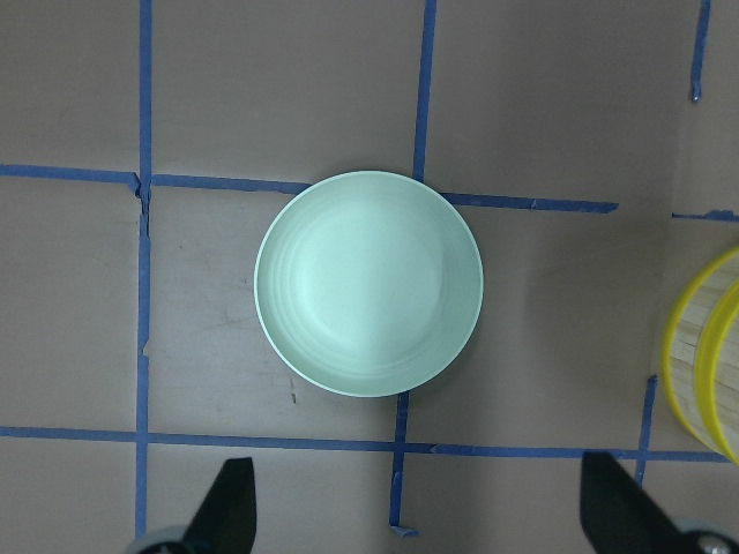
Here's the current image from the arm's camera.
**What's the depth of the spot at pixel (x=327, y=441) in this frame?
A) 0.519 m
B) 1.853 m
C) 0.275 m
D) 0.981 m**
A

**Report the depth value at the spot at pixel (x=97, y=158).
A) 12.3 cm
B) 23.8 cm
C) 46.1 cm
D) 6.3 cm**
C

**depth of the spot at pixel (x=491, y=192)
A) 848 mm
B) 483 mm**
B

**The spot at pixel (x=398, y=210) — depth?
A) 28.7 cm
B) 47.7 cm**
B

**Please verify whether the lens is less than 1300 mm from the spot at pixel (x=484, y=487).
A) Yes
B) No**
A

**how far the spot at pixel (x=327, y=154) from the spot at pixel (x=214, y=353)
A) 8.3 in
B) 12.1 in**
A

